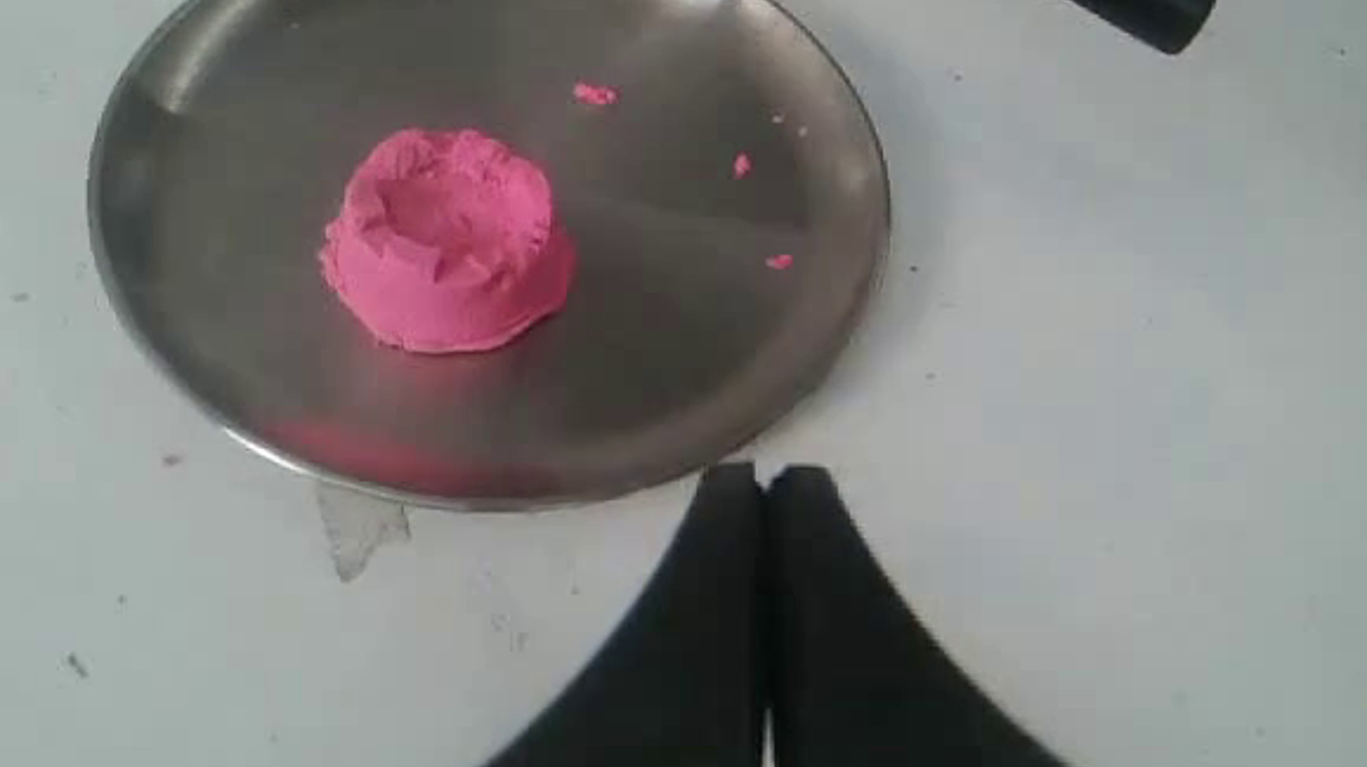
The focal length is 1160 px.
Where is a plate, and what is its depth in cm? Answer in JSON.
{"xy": [386, 22], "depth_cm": 44.1}
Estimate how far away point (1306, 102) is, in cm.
51.9
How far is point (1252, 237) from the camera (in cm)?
46.0
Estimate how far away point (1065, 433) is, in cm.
38.7
